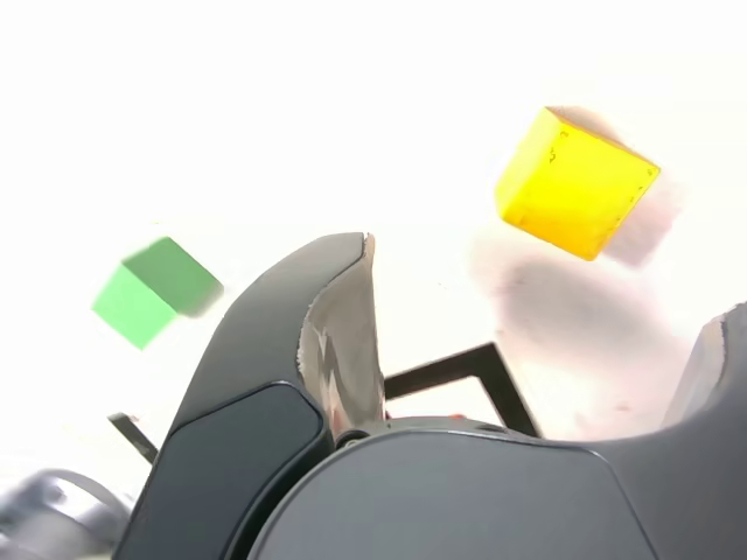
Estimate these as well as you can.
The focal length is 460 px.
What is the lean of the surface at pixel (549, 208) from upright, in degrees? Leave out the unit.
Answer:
88
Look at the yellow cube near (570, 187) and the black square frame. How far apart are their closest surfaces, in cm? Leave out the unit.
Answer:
8.0
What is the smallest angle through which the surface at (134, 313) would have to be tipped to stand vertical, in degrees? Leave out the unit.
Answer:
88
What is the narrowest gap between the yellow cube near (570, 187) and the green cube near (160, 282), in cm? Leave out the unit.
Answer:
16.0
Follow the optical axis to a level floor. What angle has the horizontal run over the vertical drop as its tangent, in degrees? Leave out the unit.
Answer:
29
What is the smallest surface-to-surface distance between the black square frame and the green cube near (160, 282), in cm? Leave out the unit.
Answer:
10.9
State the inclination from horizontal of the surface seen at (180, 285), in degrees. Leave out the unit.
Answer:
87
